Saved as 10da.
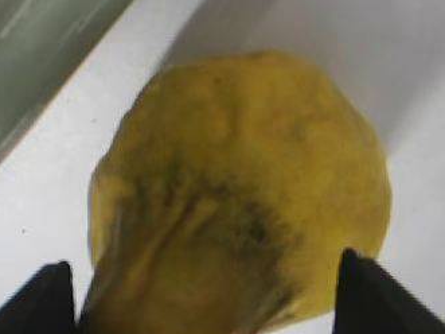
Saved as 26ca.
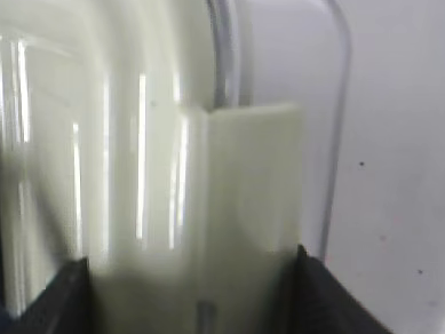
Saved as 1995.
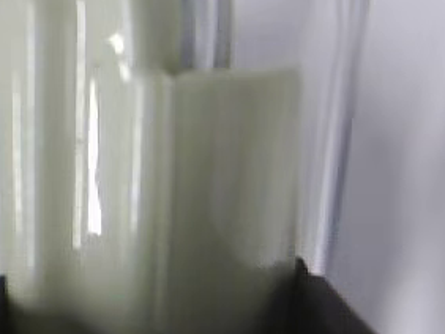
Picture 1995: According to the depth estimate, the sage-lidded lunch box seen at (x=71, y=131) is 9.2 cm from the camera.
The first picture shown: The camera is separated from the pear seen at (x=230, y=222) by 12.3 cm.
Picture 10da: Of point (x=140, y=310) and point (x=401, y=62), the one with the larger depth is point (x=401, y=62).
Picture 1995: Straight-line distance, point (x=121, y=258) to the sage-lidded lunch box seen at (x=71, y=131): 1.7 cm.
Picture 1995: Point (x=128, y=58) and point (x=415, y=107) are 25.2 cm apart.
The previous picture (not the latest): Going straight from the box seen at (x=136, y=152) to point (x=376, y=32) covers 10.0 cm.
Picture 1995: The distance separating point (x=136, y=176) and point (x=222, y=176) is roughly 1.0 cm.
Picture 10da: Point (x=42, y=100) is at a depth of 12.9 cm.
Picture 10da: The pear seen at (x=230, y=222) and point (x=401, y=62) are 7.9 cm apart.
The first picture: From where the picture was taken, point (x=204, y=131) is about 13.2 cm away.
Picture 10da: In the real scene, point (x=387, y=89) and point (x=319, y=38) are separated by 2.4 cm, point to point.
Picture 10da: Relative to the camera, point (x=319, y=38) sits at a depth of 17.3 cm.
